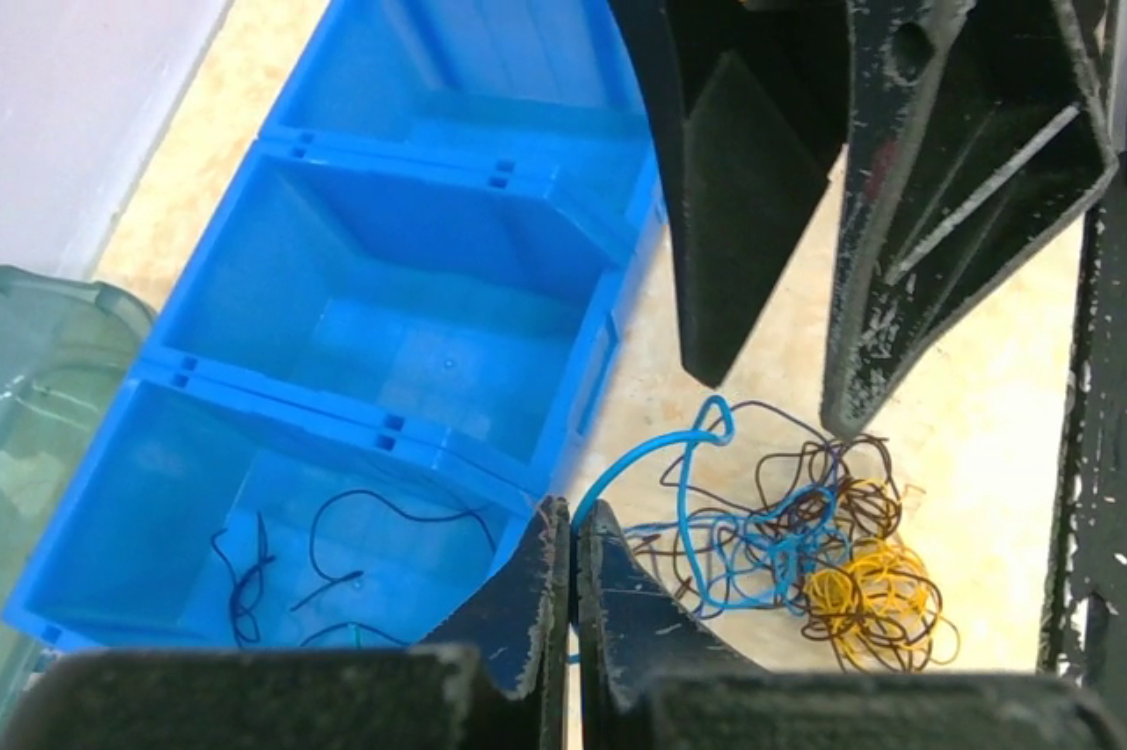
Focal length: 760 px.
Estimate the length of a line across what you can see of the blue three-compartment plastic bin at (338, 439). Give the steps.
True size: about 25.0 cm
Edges: (196, 252), (576, 455)
Size in the image = sqrt((576 - 196)^2 + (455 - 252)^2) = 431 px
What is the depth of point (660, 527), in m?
0.434
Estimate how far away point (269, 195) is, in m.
0.468
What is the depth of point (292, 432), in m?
0.414
